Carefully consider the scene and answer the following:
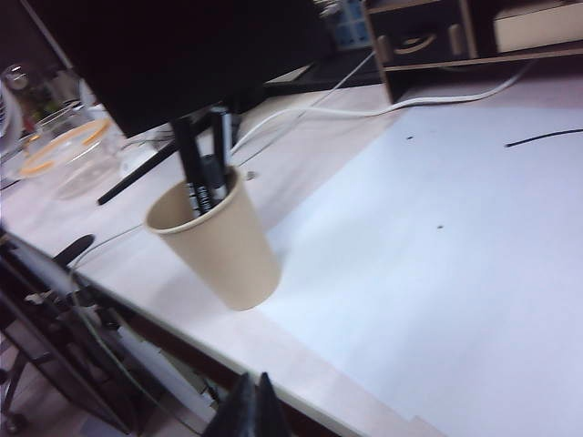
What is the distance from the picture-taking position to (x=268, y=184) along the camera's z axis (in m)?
0.467

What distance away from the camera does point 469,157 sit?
35.8 cm

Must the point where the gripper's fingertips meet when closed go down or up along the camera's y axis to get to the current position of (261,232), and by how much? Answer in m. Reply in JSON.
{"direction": "up", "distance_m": 0.026}

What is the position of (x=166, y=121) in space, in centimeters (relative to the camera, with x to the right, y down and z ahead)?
(-20.9, -15.3, 66.4)

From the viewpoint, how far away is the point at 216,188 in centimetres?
25.9

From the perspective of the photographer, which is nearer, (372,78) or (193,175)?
(193,175)

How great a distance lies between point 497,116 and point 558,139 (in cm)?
7.1

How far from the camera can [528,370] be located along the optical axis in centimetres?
20.3

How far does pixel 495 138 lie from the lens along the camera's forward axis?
0.365 m

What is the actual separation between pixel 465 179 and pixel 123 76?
0.516 metres

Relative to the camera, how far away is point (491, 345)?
0.221m

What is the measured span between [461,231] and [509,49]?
20.6 cm

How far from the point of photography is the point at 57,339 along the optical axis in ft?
3.888

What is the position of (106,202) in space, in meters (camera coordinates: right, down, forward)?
(-0.286, -0.022, 0.625)

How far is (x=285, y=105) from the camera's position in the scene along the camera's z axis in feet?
2.154

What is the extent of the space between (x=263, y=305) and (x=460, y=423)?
159 millimetres

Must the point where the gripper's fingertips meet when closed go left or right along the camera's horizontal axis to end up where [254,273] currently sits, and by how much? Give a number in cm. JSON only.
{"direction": "left", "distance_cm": 2.2}

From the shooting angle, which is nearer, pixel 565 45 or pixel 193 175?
pixel 193 175

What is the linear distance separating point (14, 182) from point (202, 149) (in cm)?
60.2

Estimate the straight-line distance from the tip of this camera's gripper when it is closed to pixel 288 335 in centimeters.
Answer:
19.0

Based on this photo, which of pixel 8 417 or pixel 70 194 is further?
pixel 8 417

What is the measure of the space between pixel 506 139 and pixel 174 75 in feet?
1.528

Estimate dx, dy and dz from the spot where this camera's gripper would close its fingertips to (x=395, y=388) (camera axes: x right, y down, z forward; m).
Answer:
(0.062, 0.055, 0.127)

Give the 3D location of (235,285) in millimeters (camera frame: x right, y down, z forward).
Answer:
(-45, 50, 302)

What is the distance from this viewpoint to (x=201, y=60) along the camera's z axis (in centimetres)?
60.0

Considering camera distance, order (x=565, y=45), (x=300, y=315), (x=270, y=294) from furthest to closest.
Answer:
1. (x=565, y=45)
2. (x=270, y=294)
3. (x=300, y=315)

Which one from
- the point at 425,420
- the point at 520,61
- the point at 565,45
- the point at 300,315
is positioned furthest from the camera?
the point at 520,61
